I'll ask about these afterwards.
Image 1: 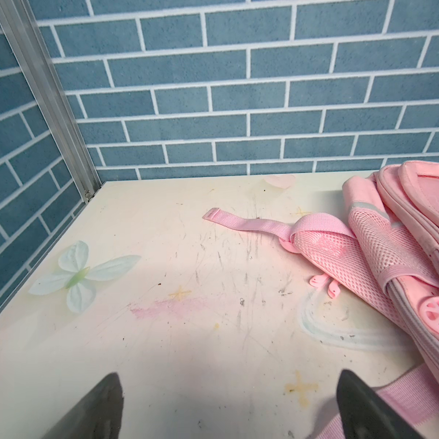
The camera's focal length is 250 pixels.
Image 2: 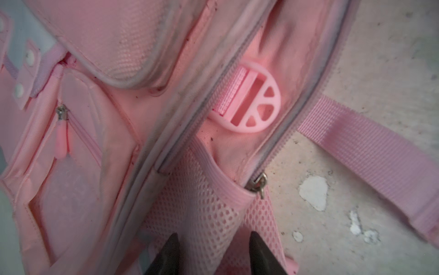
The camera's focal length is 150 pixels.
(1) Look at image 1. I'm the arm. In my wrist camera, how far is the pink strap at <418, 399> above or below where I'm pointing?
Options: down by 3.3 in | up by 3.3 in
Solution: down by 3.3 in
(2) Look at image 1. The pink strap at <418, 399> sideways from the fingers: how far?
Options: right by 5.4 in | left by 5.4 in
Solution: right by 5.4 in
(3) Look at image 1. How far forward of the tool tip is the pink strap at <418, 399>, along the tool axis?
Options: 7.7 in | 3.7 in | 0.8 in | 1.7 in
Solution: 1.7 in
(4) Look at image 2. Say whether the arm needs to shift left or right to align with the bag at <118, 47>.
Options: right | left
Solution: left
